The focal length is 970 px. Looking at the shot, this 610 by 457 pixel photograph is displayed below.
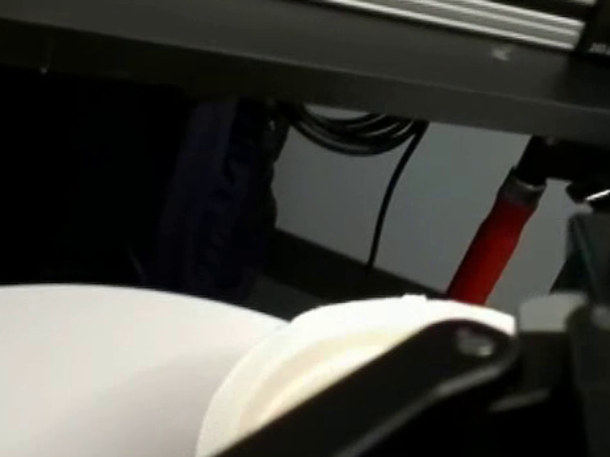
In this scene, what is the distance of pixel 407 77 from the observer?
0.334 m

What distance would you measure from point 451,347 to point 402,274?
160.0 centimetres

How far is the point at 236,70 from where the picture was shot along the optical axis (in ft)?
1.011

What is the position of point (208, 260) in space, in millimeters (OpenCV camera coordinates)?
(-136, 44, 1442)

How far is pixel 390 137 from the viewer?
0.832m

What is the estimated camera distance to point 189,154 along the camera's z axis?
4.353 ft

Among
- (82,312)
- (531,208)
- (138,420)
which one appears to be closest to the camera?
(138,420)

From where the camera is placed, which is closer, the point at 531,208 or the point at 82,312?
the point at 82,312

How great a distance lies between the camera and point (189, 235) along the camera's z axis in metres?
1.388

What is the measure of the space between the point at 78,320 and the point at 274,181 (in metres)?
1.319

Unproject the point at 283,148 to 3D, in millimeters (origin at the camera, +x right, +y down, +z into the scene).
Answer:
(-32, -134, 1613)

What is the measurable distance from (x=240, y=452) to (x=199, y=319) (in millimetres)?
240

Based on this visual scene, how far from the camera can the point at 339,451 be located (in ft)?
0.332

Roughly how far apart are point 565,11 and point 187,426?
0.231 metres

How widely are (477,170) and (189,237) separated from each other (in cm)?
48.3

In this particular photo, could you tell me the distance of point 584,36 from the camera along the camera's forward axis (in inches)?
15.94

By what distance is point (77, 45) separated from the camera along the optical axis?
28.9cm

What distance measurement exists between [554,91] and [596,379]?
277 mm

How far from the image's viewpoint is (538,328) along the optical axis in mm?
133

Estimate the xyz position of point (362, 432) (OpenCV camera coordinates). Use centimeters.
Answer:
(0.6, 2.2, 10.4)

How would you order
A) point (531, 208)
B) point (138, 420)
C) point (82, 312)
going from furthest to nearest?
point (531, 208) > point (82, 312) > point (138, 420)

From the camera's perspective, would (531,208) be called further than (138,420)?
Yes
